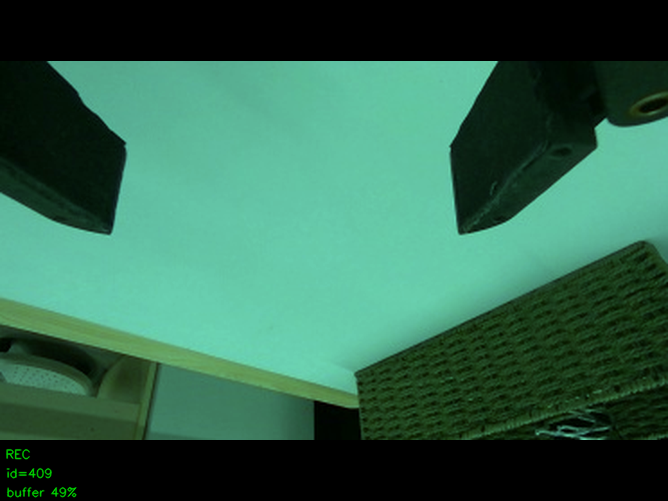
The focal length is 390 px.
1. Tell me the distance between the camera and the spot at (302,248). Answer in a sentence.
The camera is 334 mm from the spot at (302,248).
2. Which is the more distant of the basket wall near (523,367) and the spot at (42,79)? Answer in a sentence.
The basket wall near (523,367) is farther.
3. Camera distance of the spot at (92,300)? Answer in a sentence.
The spot at (92,300) sits about 361 mm away.
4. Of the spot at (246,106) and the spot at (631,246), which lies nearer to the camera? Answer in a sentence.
That's the spot at (246,106).
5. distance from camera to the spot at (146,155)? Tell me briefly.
Roughly 245 mm from the viewpoint.
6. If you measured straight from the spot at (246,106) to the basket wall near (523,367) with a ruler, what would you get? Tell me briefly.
~364 mm
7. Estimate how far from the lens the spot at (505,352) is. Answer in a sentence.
I'd say 421 mm.
